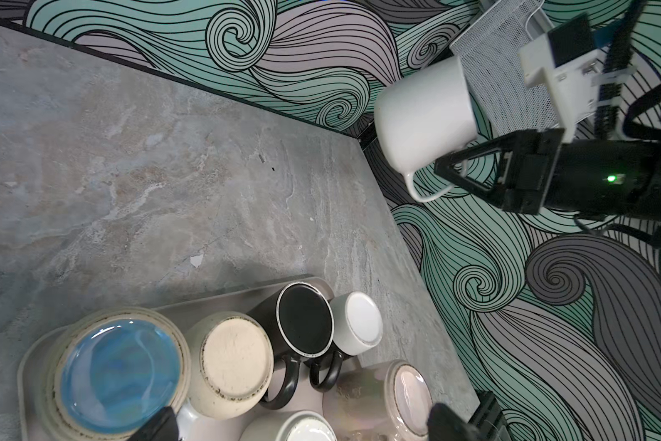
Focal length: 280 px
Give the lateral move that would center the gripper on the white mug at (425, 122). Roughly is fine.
12 cm right

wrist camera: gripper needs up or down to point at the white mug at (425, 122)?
Up

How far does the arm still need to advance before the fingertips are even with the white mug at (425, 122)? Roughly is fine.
~23 cm

